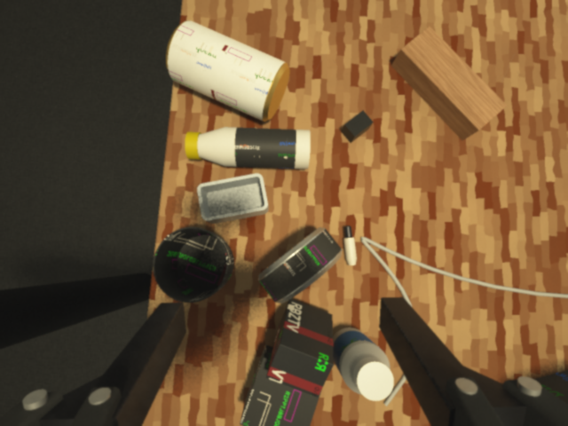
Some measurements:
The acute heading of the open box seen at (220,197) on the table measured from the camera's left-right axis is 11 deg.
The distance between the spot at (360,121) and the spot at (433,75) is 9.6 centimeters.
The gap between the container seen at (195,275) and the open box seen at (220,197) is 1.0 centimeters.
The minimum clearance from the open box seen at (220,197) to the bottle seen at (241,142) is 1.1 centimeters.
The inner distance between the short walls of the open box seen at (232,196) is 6.4 centimeters.
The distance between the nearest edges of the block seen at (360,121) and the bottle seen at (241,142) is 4.2 centimeters.
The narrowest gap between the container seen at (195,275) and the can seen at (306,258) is 2.9 centimeters.
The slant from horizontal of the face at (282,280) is 32 deg.
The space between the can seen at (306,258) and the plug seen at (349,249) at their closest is 2.1 centimeters.
